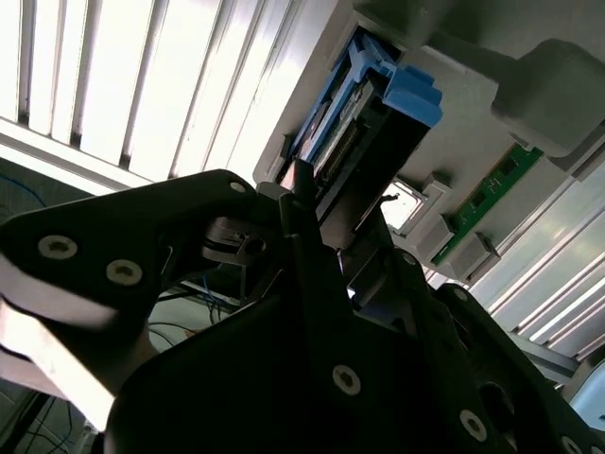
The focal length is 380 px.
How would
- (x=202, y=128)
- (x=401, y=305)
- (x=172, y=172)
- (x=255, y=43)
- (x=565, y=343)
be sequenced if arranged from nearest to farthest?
(x=401, y=305) → (x=255, y=43) → (x=202, y=128) → (x=172, y=172) → (x=565, y=343)

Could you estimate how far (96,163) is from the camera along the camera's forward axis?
0.300 m

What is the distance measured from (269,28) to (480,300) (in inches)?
11.59

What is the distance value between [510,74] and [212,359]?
125 millimetres

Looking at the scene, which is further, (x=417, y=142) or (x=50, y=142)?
(x=50, y=142)

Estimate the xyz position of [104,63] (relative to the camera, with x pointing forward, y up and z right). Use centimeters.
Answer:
(25.7, 11.2, -13.7)

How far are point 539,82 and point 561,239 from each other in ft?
0.812

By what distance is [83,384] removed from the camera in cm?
6.2

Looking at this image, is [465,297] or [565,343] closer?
[465,297]

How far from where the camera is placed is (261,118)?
0.272 meters

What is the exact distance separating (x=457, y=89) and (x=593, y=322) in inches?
11.02

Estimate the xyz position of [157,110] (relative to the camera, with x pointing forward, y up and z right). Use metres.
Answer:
(0.273, 0.084, -0.105)

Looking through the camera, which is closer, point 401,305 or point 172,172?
point 401,305

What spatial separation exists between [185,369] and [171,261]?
3.9 centimetres

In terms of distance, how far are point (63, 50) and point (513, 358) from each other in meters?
0.311

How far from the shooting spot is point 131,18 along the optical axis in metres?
0.241

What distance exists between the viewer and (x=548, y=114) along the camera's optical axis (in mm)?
117

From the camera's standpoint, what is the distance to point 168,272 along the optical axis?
9.5cm

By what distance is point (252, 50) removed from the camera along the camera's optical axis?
0.810 ft

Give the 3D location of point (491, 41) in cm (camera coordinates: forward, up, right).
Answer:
(22.9, 11.4, 11.7)

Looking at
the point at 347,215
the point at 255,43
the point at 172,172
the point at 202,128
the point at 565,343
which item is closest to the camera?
the point at 347,215

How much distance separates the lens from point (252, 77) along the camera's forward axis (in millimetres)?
256

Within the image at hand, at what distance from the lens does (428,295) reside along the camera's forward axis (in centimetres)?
10.2
